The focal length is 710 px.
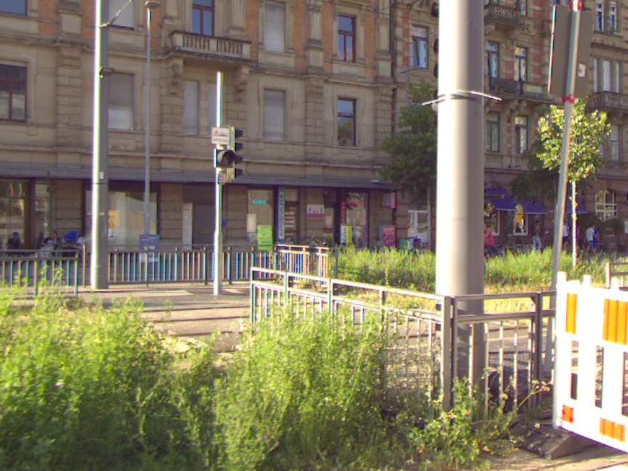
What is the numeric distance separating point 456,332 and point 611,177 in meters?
42.8

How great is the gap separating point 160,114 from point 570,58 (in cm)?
2636

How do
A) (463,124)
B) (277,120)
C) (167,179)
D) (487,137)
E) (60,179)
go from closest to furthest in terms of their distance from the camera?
(463,124) < (60,179) < (167,179) < (277,120) < (487,137)

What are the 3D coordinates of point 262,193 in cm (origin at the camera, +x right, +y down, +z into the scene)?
(-238, -187, 3295)

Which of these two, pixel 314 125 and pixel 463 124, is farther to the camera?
pixel 314 125

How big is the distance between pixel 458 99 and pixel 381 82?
101 ft

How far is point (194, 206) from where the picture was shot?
102ft

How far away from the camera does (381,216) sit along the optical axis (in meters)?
35.5

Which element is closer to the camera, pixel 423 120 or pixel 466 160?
pixel 466 160

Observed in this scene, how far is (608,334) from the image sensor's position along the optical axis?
438cm

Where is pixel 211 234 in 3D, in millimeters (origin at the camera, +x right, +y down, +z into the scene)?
(-4552, -35, 31770)

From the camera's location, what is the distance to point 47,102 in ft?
91.6

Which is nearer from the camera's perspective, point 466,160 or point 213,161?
point 466,160

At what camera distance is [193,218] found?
31264mm

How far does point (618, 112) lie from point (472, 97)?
4346 cm

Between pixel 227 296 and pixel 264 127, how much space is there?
63.8 feet

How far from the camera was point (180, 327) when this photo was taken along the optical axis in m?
9.85

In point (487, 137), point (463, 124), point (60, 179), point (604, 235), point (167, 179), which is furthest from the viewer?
point (604, 235)

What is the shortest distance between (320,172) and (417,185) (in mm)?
4984

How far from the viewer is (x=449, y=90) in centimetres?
505

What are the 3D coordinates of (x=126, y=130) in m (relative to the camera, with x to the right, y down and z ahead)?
(-7.72, -4.17, 29.39)

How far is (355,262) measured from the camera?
17.6m

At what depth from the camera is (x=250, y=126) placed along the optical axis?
3217cm
